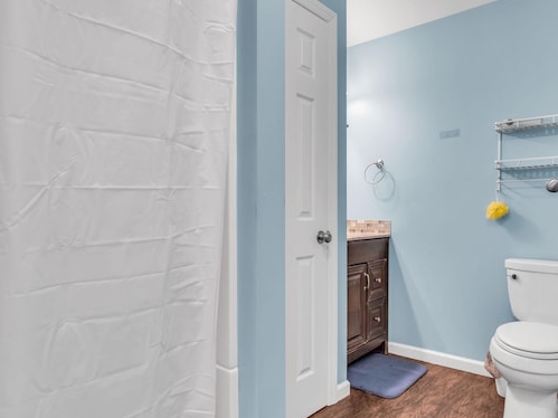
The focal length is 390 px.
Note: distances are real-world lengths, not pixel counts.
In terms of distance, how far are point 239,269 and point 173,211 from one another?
0.21 meters

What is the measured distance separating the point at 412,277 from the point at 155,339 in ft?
8.26

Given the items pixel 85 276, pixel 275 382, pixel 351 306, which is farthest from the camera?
pixel 351 306

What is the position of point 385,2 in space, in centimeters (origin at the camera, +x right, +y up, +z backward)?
(70, 135, -252)

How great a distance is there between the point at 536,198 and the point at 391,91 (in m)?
1.25

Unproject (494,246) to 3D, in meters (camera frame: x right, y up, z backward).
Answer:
(1.38, -0.24, -2.42)

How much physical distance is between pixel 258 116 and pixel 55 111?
385 millimetres

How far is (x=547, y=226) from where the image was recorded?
2.23 m

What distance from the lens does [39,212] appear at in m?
0.45

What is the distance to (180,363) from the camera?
23.5 inches

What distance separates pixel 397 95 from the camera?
2.87 meters

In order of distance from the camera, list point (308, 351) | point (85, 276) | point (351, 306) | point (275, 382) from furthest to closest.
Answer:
point (351, 306) → point (308, 351) → point (275, 382) → point (85, 276)

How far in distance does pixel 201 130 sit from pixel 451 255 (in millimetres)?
2427

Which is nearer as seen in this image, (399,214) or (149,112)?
(149,112)

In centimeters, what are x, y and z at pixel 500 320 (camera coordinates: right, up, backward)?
(141, -71, -239)

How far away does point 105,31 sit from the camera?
0.49m

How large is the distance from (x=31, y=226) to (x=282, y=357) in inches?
25.1

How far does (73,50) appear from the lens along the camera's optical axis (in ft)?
1.53

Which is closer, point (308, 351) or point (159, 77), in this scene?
point (159, 77)

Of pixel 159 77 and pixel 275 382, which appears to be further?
pixel 275 382

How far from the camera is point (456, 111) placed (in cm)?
259

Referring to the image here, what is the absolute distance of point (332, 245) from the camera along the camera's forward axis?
2.13m

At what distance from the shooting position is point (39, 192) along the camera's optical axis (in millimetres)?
450
